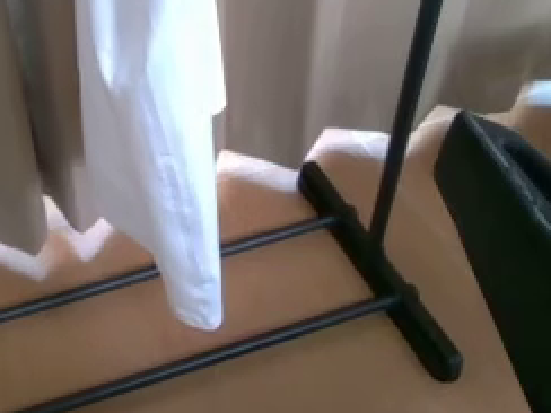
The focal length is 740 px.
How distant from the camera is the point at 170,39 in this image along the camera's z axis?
1.417ft

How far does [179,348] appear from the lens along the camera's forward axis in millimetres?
1027

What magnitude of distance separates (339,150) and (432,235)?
0.228 metres

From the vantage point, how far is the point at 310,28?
1058 mm

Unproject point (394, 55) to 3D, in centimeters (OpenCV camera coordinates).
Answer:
(17.9, -23.8, 121.0)

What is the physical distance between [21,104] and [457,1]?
0.691 meters

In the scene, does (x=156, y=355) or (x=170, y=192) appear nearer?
(x=170, y=192)

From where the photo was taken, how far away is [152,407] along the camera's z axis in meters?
0.970

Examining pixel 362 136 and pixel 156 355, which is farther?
pixel 362 136

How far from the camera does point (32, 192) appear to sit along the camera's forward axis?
1039 mm

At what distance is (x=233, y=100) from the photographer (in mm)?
1182

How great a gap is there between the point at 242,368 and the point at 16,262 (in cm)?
38.6

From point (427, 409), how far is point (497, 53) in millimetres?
616

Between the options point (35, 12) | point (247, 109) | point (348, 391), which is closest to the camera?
point (35, 12)

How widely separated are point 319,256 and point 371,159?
9.72 inches

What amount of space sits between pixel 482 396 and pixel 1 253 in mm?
706

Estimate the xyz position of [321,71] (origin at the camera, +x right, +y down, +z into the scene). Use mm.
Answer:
(66, -206, 1148)

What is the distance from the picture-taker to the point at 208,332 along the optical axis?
104.9 cm

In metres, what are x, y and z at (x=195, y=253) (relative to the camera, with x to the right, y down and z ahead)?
(-0.067, 0.039, 0.618)

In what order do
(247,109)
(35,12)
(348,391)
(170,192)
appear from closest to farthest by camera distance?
(170,192) < (35,12) < (348,391) < (247,109)

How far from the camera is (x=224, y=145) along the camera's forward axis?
1259 mm

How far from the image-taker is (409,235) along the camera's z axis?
1.215 meters

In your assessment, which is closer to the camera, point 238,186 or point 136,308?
point 136,308
